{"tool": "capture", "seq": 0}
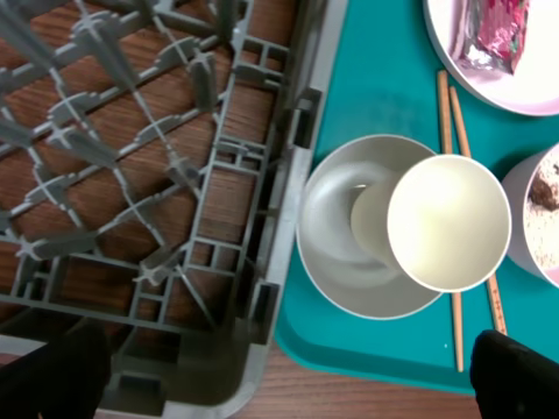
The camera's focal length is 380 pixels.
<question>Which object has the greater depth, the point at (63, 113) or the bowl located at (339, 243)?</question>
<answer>bowl located at (339, 243)</answer>
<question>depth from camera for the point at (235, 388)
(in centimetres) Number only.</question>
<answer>17.9</answer>
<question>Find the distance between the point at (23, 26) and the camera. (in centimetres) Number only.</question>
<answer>20.3</answer>
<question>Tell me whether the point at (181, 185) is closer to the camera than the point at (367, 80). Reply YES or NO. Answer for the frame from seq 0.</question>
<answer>YES</answer>
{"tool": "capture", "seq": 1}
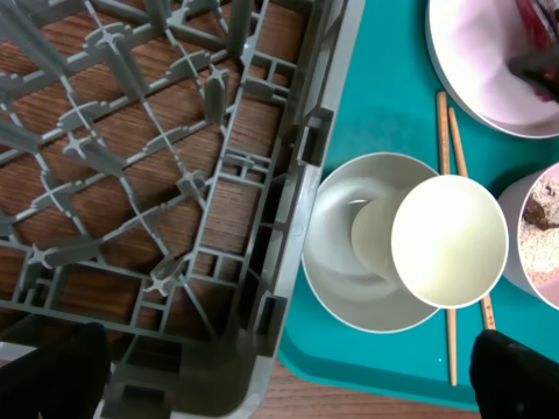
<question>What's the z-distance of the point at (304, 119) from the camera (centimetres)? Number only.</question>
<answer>21.1</answer>
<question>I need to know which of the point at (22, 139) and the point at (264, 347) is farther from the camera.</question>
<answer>point at (22, 139)</answer>
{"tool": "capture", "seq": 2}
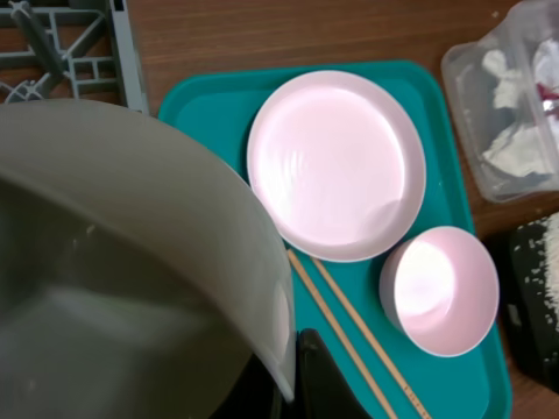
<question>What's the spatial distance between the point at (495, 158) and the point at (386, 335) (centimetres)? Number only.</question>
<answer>23.6</answer>
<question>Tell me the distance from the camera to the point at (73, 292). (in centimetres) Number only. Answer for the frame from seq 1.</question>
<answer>25.5</answer>
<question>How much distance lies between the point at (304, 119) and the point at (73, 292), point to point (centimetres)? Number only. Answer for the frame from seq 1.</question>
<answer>18.9</answer>
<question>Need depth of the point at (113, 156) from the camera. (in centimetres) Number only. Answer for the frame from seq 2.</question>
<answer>6.7</answer>
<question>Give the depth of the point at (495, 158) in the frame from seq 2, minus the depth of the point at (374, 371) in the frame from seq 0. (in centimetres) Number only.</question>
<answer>14.4</answer>
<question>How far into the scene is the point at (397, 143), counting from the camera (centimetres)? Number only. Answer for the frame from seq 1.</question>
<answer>30.2</answer>
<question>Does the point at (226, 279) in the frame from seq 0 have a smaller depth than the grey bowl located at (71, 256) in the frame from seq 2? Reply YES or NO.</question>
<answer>NO</answer>
